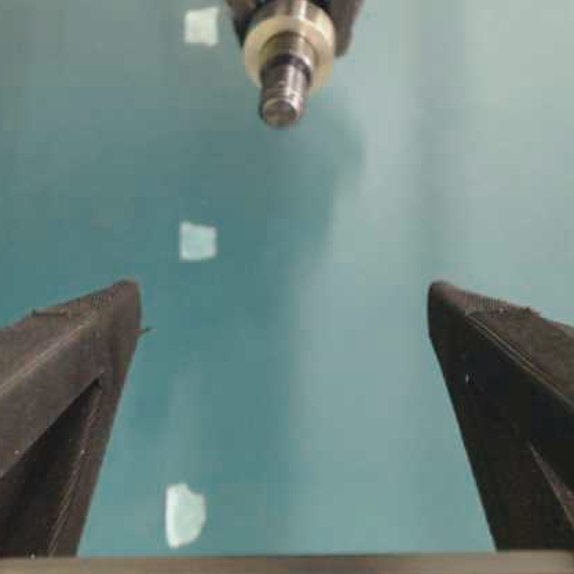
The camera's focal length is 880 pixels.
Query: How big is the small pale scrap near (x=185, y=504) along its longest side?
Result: 1.7 cm
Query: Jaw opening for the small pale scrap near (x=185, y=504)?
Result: 1.1 cm
